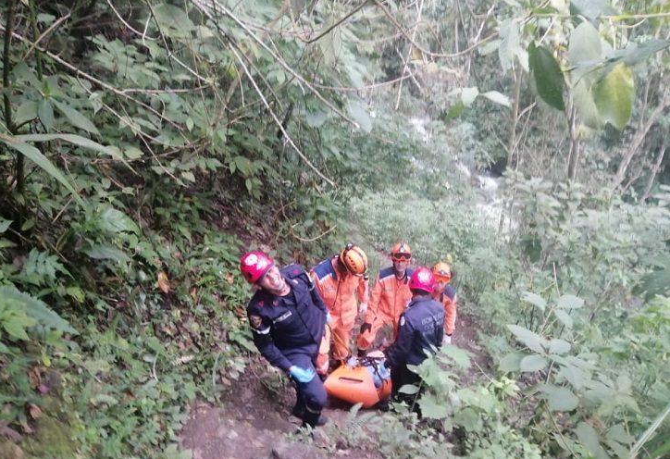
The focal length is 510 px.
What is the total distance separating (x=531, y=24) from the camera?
1.26 metres

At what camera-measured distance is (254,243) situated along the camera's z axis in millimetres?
6160

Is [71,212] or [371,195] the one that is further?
[371,195]

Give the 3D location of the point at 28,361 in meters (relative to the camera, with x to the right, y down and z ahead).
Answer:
(-1.76, 0.76, 2.90)

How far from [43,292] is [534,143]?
1337 centimetres

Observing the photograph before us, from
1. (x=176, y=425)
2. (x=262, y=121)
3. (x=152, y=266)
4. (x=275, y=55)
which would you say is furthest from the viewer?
(x=262, y=121)

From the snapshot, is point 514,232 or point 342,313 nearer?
point 342,313

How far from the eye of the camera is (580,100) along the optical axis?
0.92 metres

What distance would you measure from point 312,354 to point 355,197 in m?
3.79

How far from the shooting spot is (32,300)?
2.43 m

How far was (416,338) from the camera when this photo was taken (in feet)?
15.5

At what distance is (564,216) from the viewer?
23.5 feet

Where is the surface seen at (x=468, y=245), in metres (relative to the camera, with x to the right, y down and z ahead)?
(2.36, 0.29, 8.92)

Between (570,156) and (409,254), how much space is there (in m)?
4.90

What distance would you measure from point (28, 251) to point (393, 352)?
3.17 metres

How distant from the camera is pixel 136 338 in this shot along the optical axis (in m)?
4.11

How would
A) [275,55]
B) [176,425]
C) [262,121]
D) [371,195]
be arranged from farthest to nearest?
[371,195], [262,121], [176,425], [275,55]

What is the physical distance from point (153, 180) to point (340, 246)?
2906mm

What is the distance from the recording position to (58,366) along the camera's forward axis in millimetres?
3233

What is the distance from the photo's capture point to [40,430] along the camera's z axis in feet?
8.68

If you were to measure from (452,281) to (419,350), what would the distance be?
374 centimetres

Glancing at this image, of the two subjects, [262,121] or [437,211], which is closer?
[262,121]

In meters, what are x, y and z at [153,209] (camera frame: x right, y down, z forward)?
(-1.87, -0.20, 5.20)
